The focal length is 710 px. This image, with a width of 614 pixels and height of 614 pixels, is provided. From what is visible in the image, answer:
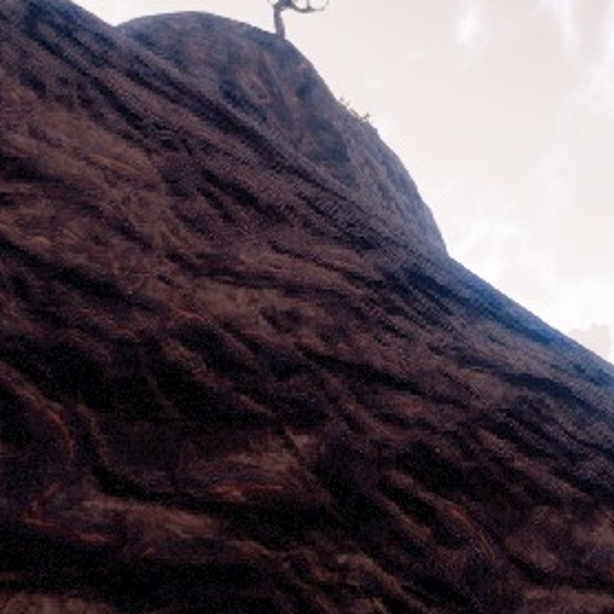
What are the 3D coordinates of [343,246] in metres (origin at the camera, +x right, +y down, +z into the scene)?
(0.56, -0.83, 9.84)

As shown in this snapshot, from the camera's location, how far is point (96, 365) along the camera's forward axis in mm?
5999

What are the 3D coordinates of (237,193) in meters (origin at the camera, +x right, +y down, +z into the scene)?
(-0.86, -1.52, 9.93)

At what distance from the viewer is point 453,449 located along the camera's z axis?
6.33 m

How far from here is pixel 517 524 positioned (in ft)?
18.4

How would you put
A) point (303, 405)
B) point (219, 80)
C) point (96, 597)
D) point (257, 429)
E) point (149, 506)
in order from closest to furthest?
point (96, 597) → point (149, 506) → point (257, 429) → point (303, 405) → point (219, 80)

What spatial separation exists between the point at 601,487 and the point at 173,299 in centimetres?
457

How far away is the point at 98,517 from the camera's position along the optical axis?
462 cm

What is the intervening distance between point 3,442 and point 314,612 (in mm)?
2290

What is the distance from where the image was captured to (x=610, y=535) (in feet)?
19.1

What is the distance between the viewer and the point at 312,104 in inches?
1026

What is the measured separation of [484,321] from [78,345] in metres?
5.43

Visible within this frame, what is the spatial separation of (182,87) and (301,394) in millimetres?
8575

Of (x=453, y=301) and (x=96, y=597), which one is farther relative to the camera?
(x=453, y=301)

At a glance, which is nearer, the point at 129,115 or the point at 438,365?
the point at 438,365

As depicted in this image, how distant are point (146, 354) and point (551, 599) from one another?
3.82m

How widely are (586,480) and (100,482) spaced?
4.37 m

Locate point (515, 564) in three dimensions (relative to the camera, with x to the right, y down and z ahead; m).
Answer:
(1.59, 1.96, 5.15)

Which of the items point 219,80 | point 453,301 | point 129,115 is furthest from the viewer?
point 219,80

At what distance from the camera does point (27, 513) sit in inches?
176

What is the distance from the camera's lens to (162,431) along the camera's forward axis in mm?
5563

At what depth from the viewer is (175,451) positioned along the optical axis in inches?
213

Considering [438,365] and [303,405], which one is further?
[438,365]
